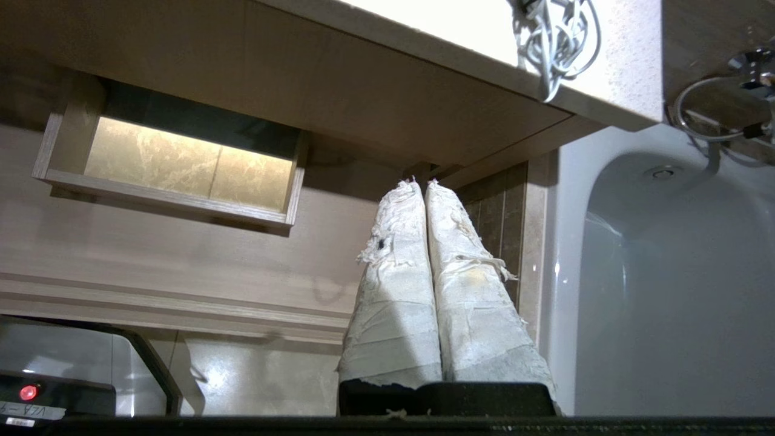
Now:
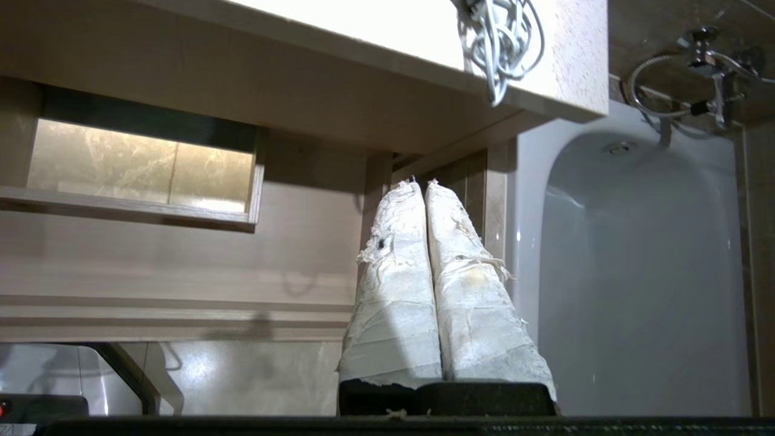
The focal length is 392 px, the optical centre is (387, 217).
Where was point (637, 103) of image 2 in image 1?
[683, 126]
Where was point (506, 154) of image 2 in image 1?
[547, 167]
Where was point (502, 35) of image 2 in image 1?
[559, 31]
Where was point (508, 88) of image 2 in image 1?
[560, 87]
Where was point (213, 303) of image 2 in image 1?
[244, 303]
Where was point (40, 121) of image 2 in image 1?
[101, 119]
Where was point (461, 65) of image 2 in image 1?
[515, 61]
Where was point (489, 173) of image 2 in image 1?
[529, 186]
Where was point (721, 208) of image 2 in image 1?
out of view
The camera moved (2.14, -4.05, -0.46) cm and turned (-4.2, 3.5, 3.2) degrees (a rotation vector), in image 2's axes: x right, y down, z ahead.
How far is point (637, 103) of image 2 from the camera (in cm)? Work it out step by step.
Match in image 1: (683, 126)
Lens distortion: small
With the camera's turn undone = (683, 126) rotated by (4.2, -3.5, -3.2) degrees = (647, 84)
Parallax in y = 84 - 103 = -19 px
Pixels from centre = 84 - 217 = -133 px
Depth = (focal length · move down - pixels from centre · move ahead) / parallax = (392 · (-4.05) - (-133) · (-0.46)) / (-19) = (-1587.6 - 61.18) / (-19) = -1648.78 / (-19) = 86.8 cm
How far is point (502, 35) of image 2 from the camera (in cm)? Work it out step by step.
Match in image 1: (559, 31)
Lens distortion: small
With the camera's turn undone = (559, 31) rotated by (4.2, -3.5, -3.2) degrees = (526, -9)
Parallax in y = -9 - 35 = -44 px
Pixels from centre = -9 - 217 = -226 px
Depth = (focal length · move down - pixels from centre · move ahead) / parallax = (392 · (-4.05) - (-226) · (-0.46)) / (-44) = (-1587.6 - 103.96) / (-44) = -1691.56 / (-44) = 38.4 cm
